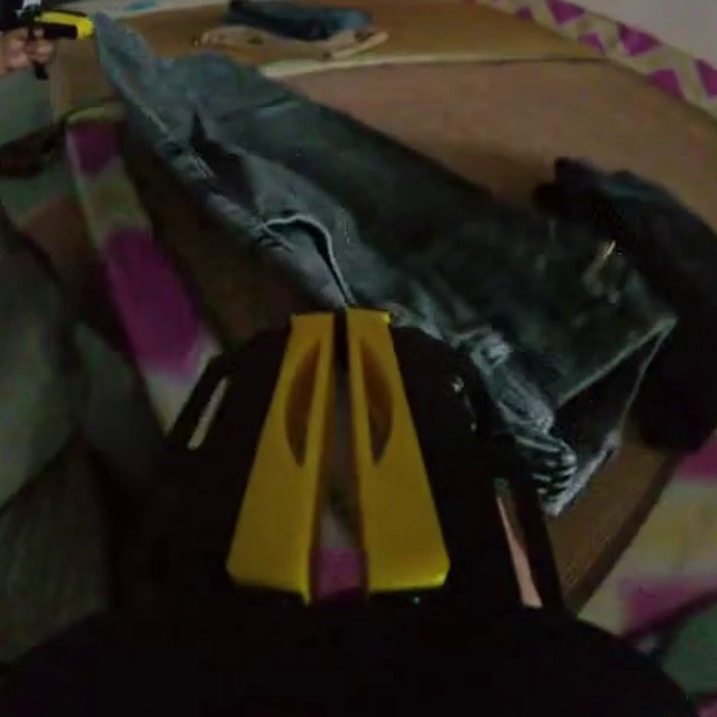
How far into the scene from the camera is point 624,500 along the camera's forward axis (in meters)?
0.378

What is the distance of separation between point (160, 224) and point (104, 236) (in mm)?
86

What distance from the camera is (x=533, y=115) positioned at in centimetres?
96.6

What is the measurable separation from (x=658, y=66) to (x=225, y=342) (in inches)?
96.81

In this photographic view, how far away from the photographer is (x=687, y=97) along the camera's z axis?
4.960 ft

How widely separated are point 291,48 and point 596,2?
6.289 ft

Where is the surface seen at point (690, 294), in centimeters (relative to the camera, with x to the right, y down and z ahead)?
(42.7, -7.1, 45.7)

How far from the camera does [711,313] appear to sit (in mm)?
440

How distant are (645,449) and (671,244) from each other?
1.017ft

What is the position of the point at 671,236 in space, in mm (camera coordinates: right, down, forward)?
(466, -169, 526)

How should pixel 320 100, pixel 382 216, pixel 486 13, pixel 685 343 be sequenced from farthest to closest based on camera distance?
pixel 486 13, pixel 320 100, pixel 382 216, pixel 685 343

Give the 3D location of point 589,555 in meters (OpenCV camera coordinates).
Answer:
(0.207, 0.181, 0.341)

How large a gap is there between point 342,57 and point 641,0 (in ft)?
6.063

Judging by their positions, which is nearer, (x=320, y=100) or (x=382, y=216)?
(x=382, y=216)

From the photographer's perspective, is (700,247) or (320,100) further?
(320,100)

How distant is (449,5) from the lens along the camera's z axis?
192.8 centimetres

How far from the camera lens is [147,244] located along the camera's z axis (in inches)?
21.31

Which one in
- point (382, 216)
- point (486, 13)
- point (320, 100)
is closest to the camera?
point (382, 216)

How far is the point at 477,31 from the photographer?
1.535 m

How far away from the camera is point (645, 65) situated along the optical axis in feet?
5.249

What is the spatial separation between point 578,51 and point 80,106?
6.984 feet

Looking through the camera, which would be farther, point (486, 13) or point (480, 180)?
point (486, 13)

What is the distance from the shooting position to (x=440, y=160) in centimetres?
74.1
